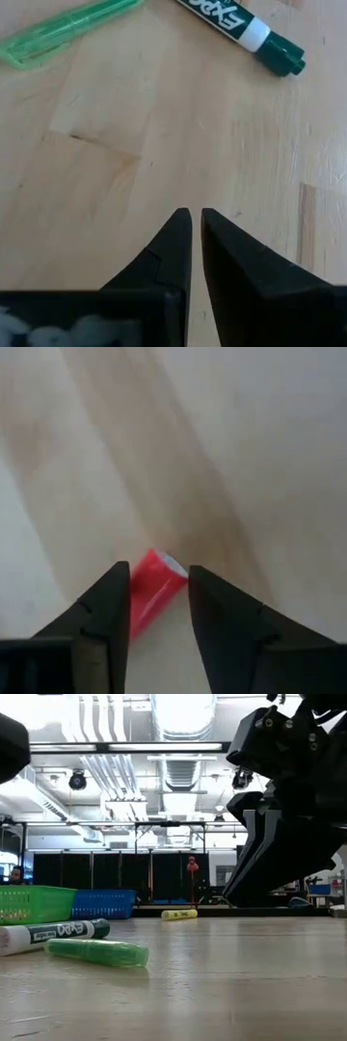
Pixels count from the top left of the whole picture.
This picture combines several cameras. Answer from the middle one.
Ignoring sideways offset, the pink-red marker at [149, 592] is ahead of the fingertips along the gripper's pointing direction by 0.7 centimetres.
